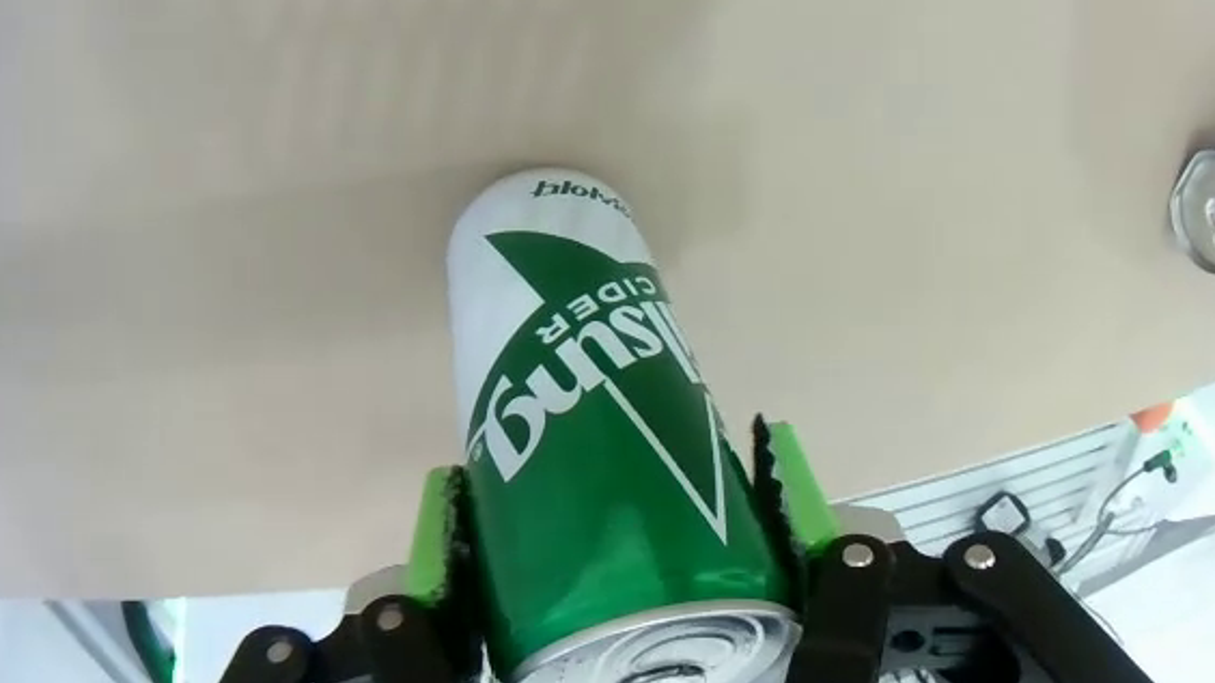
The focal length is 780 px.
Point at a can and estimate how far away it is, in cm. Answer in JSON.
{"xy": [634, 580], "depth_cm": 10.2}
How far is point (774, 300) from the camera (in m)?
0.252
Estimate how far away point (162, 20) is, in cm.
15.6
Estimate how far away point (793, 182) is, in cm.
22.8
